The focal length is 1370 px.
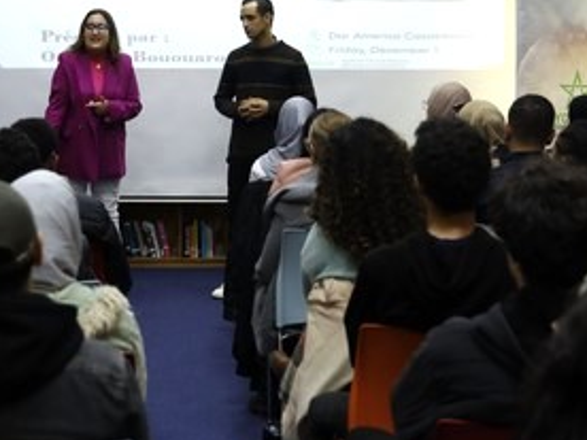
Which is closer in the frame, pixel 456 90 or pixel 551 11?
pixel 456 90

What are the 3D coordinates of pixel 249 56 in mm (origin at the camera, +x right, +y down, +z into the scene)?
(-233, -879, 7360)

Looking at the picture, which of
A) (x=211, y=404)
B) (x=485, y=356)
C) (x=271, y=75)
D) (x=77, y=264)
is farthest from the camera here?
(x=271, y=75)

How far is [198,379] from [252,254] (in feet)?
3.05

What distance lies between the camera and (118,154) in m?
7.63

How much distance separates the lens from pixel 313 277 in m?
3.66

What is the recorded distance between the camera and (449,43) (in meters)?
8.52

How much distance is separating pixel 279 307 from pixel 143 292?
12.0 ft

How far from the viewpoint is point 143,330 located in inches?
269

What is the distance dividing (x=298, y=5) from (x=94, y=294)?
569 cm

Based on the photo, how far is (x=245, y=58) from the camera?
7363 millimetres

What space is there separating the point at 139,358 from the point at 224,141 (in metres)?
5.66

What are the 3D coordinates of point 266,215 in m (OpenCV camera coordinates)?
(-0.09, -0.01, 4.79)

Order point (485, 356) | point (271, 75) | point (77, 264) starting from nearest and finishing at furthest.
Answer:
point (485, 356), point (77, 264), point (271, 75)

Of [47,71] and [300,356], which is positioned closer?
[300,356]

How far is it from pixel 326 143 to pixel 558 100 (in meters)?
4.53

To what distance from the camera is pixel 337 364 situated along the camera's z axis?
11.5 feet

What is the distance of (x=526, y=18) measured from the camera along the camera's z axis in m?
8.02

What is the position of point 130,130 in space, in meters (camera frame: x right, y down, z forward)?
(-1.00, -0.55, 8.40)

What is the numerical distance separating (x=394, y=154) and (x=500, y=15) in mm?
5093

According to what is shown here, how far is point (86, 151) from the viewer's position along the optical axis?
7490 millimetres

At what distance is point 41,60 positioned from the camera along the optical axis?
8251mm

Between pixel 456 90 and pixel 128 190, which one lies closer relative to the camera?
pixel 456 90
